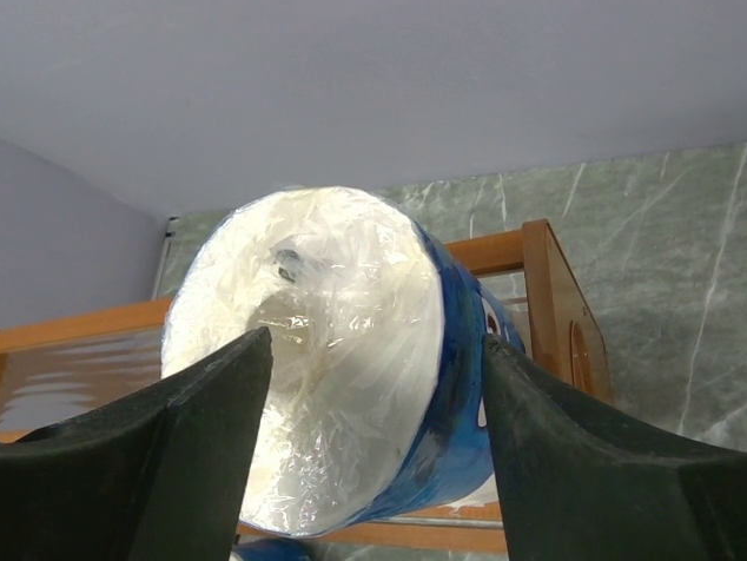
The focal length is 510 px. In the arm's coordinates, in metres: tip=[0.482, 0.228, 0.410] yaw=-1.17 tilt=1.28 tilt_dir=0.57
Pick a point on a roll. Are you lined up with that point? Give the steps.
Roll: at (354, 338)
Spot straight below the gripper: (372, 340)
Gap right in the image ≈ -0.004 m
Gap up in the image ≈ -0.001 m
Image right, in the arm's axes = (cos(yaw), sin(yaw)) = (cos(-1.17), sin(-1.17)) = (0.390, -0.921)
Image up, in the arm's axes = (-sin(yaw), cos(yaw)) = (0.921, 0.390)
Move = gap right × image right + gap up × image up = -0.004 × (0.390, -0.921) + (-0.001) × (0.921, 0.390) = (-0.002, 0.003) m
Goal = tip + move = (0.482, 0.228) + (-0.002, 0.003) = (0.480, 0.231) m
Distance to move = √((-0.002)² + 0.003²) = 0.004 m
Lined up (within 0.02 m)? 0.004 < 0.02, so yes
